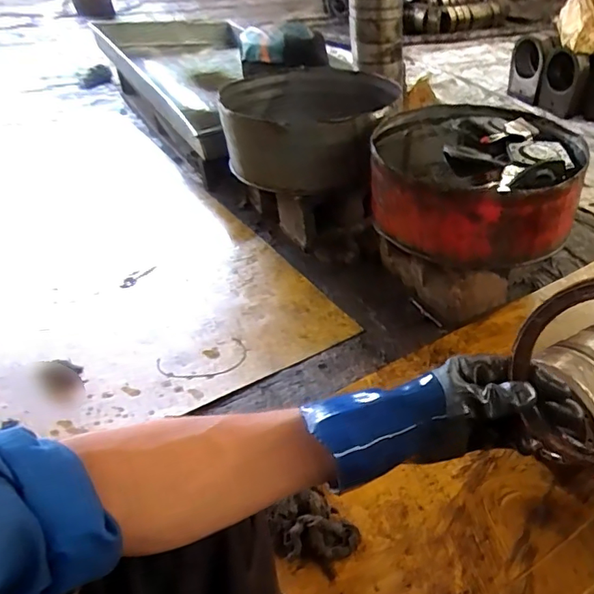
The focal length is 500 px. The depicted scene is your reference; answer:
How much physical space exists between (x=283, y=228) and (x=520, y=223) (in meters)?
0.769

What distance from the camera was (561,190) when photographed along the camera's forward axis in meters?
1.090

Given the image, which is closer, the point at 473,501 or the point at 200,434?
the point at 200,434

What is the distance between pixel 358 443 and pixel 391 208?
3.183 ft

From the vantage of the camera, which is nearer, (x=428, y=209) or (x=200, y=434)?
(x=200, y=434)

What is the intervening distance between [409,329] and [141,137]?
132.2cm

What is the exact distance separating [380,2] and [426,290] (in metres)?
1.027

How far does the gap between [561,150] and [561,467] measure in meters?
0.802

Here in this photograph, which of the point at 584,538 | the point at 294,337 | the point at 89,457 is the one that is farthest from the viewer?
the point at 294,337

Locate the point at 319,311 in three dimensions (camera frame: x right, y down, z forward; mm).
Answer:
(67, 45, 1376)

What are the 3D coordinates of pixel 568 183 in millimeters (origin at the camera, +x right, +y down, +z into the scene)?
(621, -260, 1100)

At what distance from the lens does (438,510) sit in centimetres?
87.4

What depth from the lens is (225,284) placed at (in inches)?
59.76

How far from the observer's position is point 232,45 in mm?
2422

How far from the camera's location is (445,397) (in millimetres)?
383

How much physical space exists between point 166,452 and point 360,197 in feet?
4.141

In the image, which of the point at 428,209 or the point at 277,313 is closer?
the point at 428,209

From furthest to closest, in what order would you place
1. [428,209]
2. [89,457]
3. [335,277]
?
[335,277] → [428,209] → [89,457]

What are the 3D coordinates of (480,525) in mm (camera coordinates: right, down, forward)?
(343, 434, 838)

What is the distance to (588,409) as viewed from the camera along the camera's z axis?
776mm

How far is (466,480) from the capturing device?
0.907 metres

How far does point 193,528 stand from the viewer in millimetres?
387

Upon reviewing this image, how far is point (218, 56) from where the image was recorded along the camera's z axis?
94.01 inches
